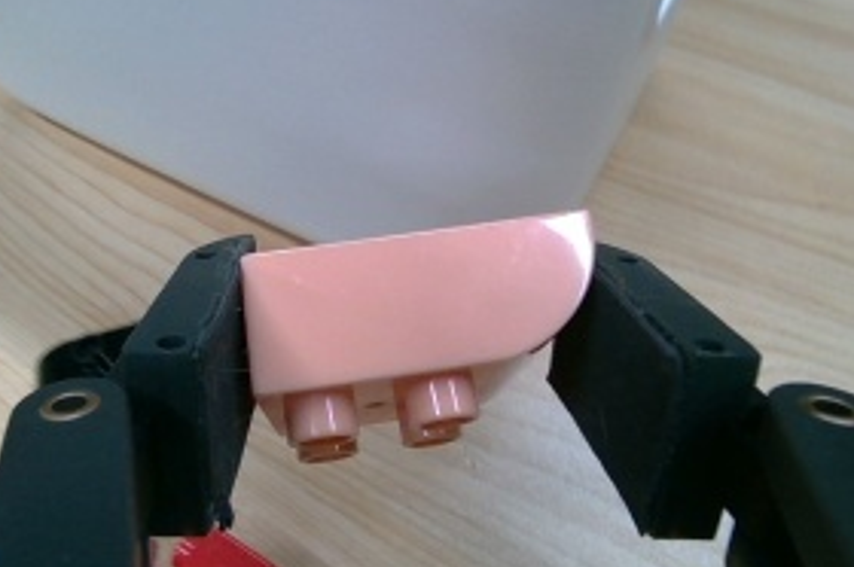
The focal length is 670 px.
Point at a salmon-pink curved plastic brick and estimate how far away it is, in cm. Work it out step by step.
Location: (382, 315)
Opposite edges: (250, 362), (564, 320)
Apparent size = √((564 − 250)² + (362 − 320)²) = 317 px
Actual size ≈ 4.2 cm
Distance = focal length × actual size / apparent size = 670 × 4.2 / 317 = 8.9 cm
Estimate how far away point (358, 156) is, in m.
0.17
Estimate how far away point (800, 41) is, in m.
0.28
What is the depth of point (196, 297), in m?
0.08
